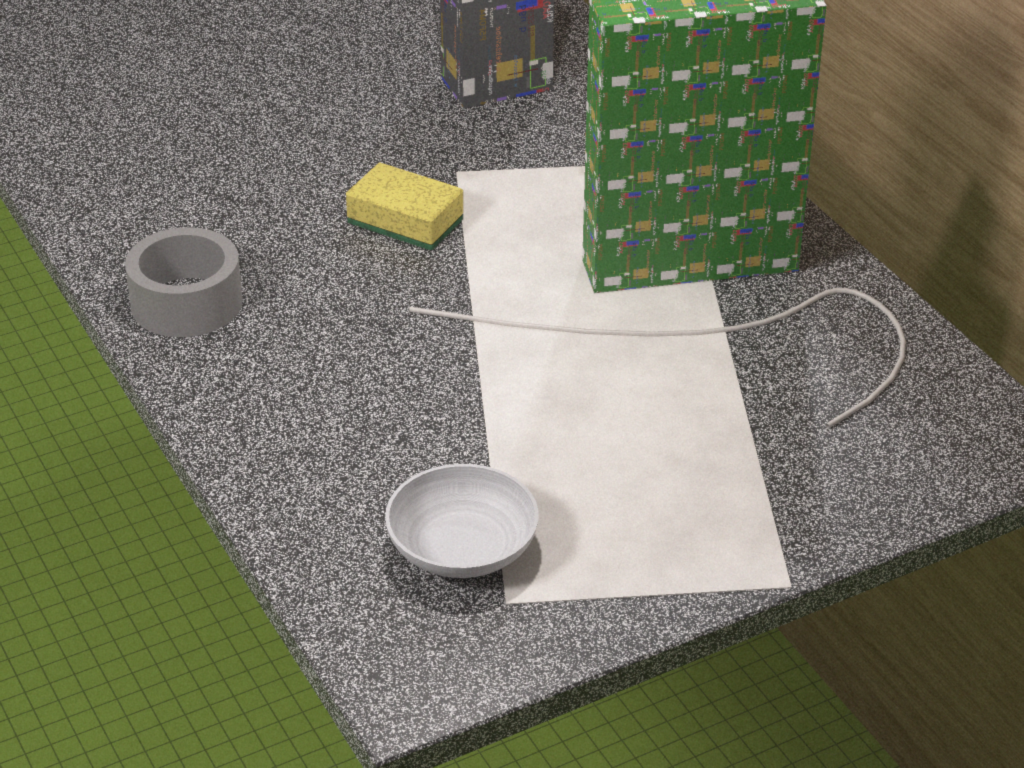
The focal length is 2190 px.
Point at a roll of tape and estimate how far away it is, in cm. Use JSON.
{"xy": [189, 300], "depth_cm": 190.4}
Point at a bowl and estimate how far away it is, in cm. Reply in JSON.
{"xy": [461, 520], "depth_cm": 173.7}
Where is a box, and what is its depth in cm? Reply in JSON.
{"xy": [697, 138], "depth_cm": 189.1}
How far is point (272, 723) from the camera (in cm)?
270.0
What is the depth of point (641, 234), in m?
1.945
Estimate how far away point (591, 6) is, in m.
1.840
